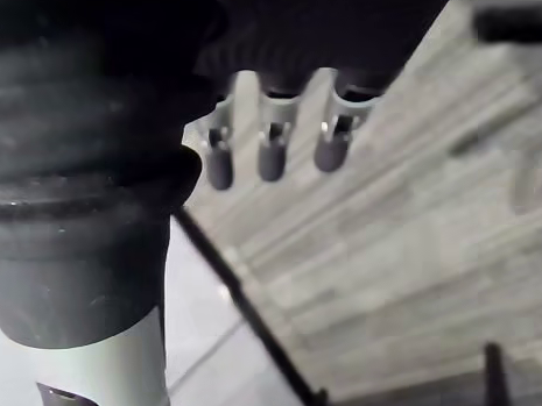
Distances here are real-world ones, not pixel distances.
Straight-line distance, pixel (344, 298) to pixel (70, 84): 73.3 centimeters.
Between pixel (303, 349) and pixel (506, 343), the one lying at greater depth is pixel (303, 349).
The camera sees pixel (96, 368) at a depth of 6.1 centimeters.
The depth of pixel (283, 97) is 13.7 centimeters.
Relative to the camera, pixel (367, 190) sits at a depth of 62.4 centimeters.
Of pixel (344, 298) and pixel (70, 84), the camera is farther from pixel (344, 298).
